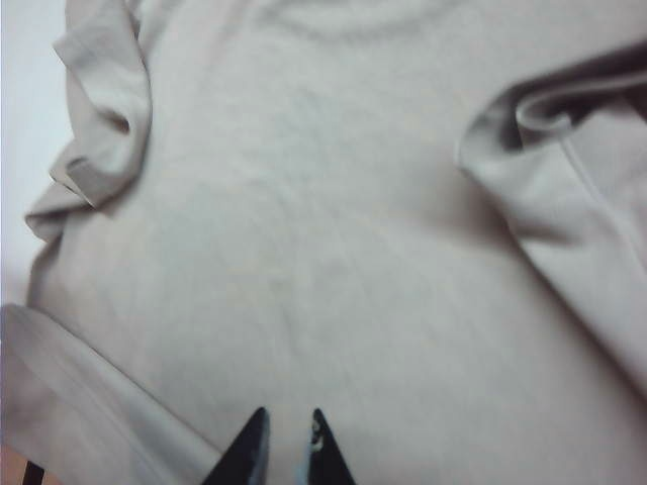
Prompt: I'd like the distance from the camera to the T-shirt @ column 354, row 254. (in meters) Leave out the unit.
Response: 0.229

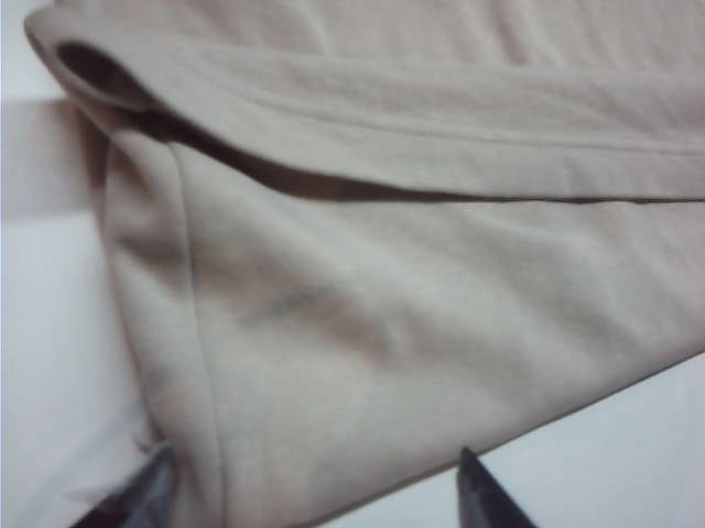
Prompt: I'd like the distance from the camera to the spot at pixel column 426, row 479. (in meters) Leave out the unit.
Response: 0.145

